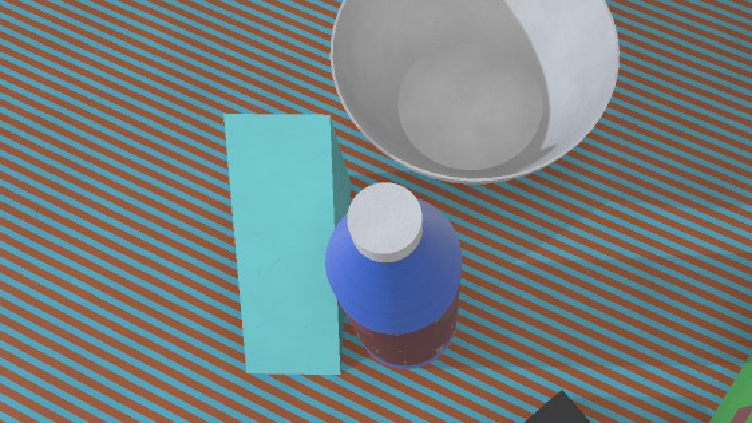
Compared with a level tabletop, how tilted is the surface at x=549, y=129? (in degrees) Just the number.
59
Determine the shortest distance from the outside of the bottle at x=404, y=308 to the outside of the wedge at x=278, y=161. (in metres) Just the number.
0.008
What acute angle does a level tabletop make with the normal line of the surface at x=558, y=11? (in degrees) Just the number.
26
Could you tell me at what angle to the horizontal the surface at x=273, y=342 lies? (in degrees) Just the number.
40
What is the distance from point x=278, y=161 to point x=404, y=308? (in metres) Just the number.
0.137
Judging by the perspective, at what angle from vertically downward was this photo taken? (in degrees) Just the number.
20
